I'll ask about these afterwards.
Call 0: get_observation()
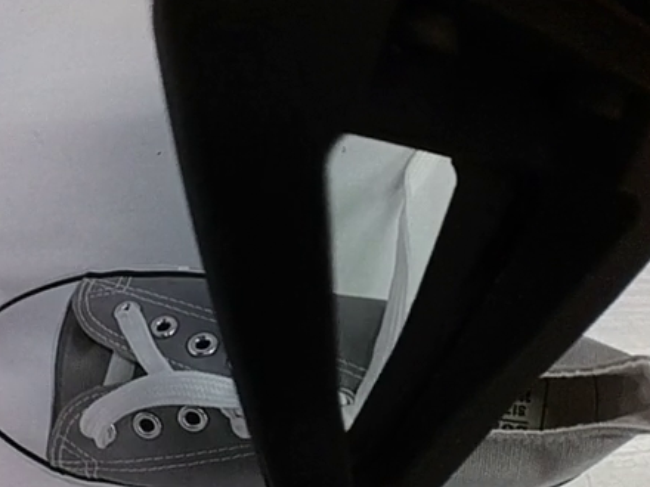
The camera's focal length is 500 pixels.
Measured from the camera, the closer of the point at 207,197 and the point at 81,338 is the point at 207,197.
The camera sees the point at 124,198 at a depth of 229 millimeters.
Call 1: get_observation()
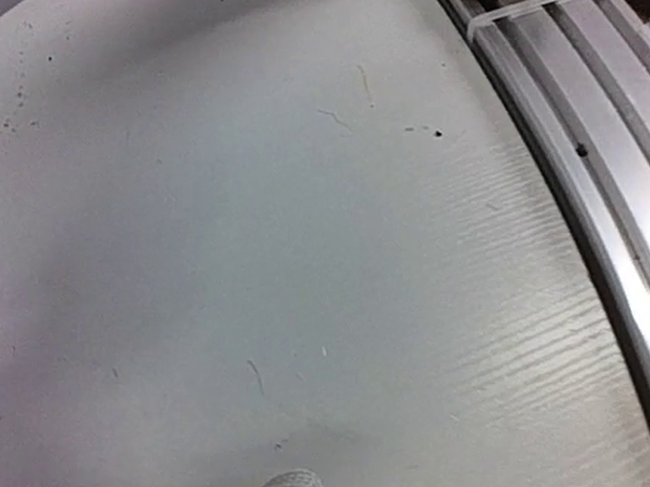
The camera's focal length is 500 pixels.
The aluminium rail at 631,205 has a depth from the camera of 186 millimeters.
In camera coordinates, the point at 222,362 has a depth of 216 millimeters.
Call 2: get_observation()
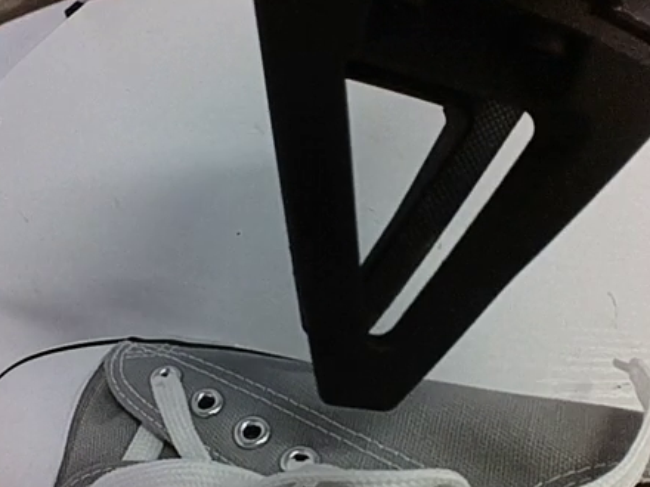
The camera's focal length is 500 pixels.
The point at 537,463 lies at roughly 93 millimeters from the camera.
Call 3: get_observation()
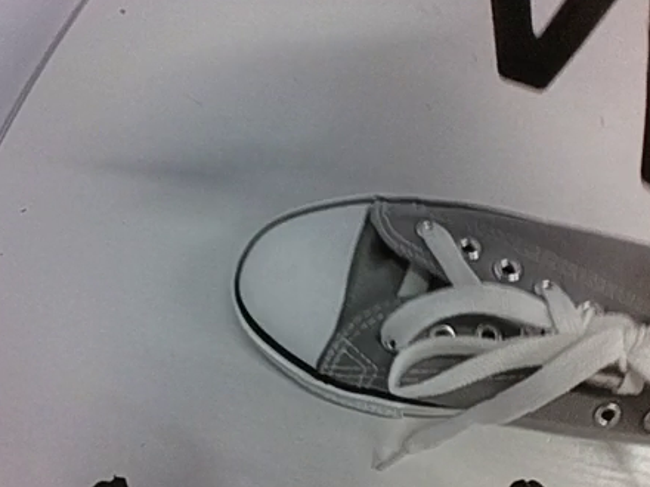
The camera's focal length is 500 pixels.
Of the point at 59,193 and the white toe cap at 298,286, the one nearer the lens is the white toe cap at 298,286.
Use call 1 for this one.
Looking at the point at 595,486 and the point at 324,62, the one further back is the point at 324,62.
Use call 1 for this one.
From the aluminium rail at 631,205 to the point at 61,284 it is 286 millimeters.
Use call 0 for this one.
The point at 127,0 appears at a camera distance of 284 millimeters.
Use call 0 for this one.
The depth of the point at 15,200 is 236 millimeters.
